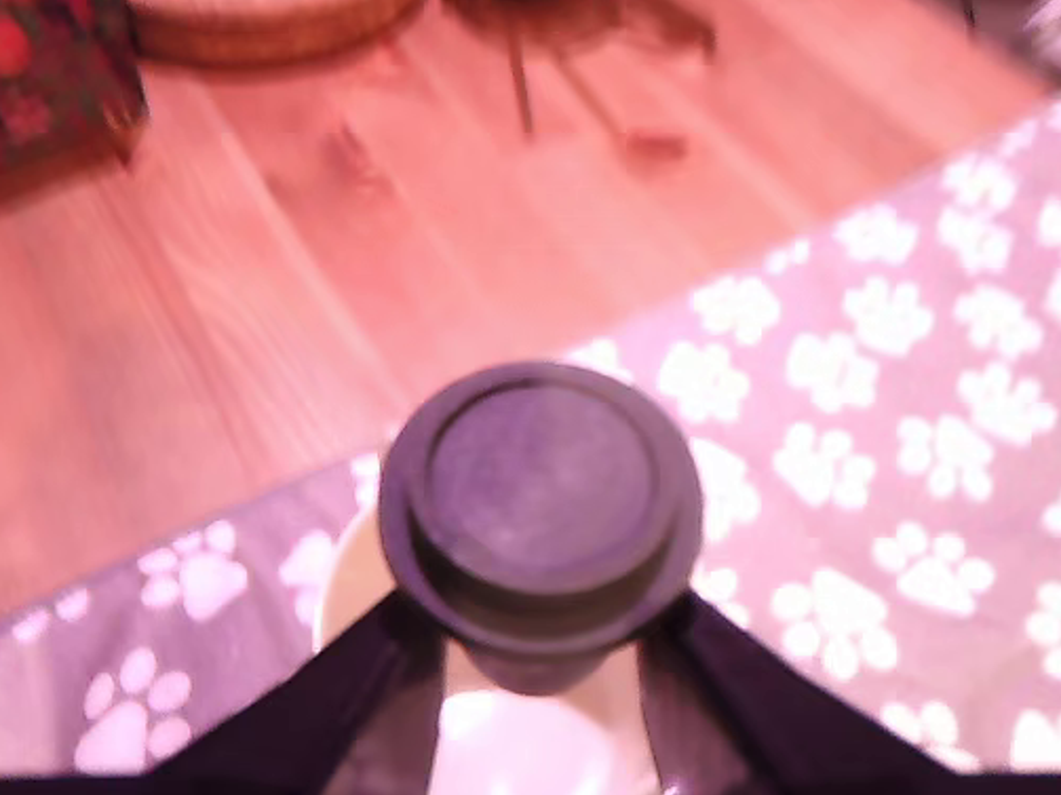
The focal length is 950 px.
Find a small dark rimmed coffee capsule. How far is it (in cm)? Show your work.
Location: (541, 496)
Endpoints: (430, 398), (652, 620)
Apparent span = √((652 − 430)² + (620 − 398)²) = 314 px
Actual span ≈ 3.4 cm
Depth = focal length × actual span / apparent span = 950 × 3.4 / 314 = 10.3 cm
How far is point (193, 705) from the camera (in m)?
0.253
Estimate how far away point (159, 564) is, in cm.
27.8
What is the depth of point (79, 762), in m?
0.242
